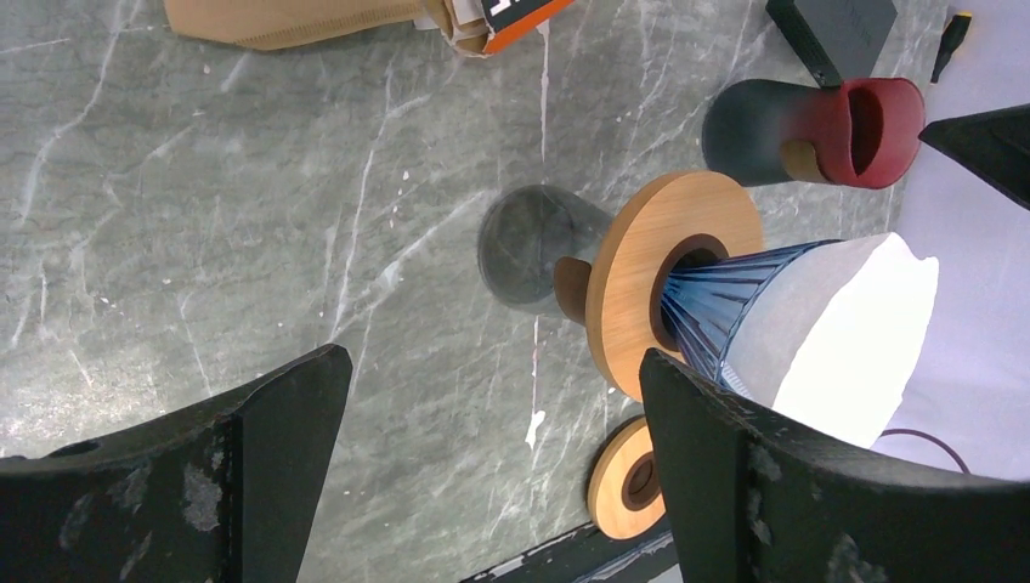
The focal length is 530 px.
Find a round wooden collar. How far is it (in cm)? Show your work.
Pixel: (691, 207)
Edges: (594, 360), (729, 178)
Size in pixels = √((729 − 594)² + (360 − 178)²) = 227 px
True size ≈ 11.2 cm
Depth = focal length × true size / size in pixels = 530 × 11.2 / 227 = 26.1 cm
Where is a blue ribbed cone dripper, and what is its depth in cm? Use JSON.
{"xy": [709, 294], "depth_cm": 22.3}
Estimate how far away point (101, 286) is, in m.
0.246
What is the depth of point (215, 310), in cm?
27.6
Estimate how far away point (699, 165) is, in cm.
45.4
